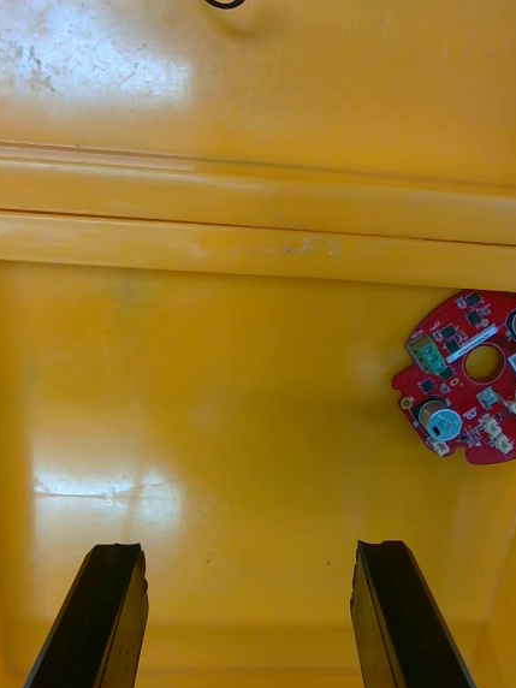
Operator: Along the viewing direction, how far away is the yellow bin located at <217, 383>? Measure in cm.
Robot: Maybe 23.6 cm.
Operator: How do the surface at <405, 34> and the surface at <442, 577> compare, which is closer to the camera?
Robot: I'd say the surface at <405, 34>.
Operator: Is the surface at <221, 360> nearer than 10 cm to the camera or not? Write 1 for yes and 0 for no.
Robot: 0
